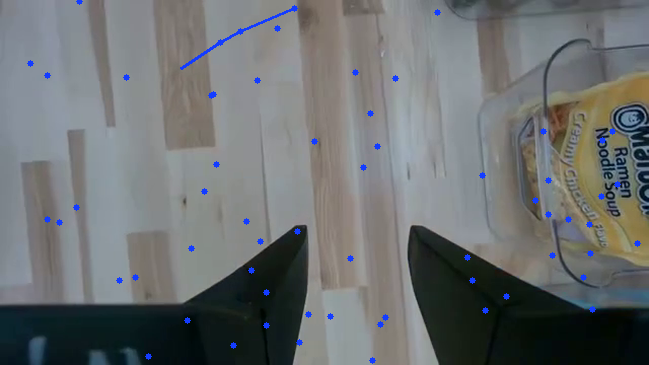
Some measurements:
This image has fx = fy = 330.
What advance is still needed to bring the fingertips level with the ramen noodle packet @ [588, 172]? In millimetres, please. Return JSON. {"result_mm": 150}
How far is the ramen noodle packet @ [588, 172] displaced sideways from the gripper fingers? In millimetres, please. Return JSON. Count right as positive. {"right_mm": 199}
